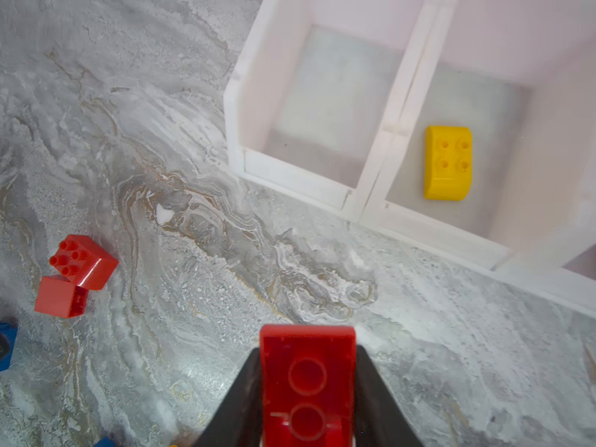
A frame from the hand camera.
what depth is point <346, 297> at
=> About 230 millimeters.
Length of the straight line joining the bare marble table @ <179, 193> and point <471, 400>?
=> They're about 320 millimeters apart.
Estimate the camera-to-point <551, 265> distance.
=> Approximately 161 millimeters.
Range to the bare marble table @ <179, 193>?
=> 263 millimeters.
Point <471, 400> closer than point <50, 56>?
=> yes
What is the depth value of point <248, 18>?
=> It's 271 millimeters away.
